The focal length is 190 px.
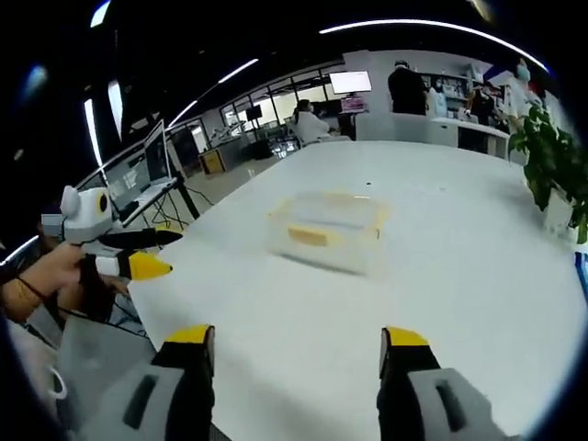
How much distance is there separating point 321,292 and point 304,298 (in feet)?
0.079

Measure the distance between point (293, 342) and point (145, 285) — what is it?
408 mm

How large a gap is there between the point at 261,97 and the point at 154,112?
2998 mm

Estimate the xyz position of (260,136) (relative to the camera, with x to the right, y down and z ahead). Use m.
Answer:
(-0.877, -2.486, 4.381)

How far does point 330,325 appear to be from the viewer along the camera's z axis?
0.705 feet

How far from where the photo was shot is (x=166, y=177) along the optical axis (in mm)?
585

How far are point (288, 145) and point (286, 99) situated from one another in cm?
146.8

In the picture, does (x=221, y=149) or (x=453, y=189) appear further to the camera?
(x=221, y=149)

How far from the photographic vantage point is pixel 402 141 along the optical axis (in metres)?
0.836

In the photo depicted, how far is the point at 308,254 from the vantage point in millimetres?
328

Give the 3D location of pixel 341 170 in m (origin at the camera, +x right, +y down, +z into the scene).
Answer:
(0.158, -0.220, 0.624)

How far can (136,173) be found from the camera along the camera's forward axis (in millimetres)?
3806

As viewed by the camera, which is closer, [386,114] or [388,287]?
[388,287]

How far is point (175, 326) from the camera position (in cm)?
25.4

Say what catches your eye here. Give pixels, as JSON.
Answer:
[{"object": "container", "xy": [327, 230]}]

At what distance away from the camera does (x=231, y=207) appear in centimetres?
59.4

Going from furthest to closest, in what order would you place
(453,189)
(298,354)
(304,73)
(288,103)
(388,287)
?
(288,103), (304,73), (453,189), (388,287), (298,354)

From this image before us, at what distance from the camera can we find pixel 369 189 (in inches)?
18.20
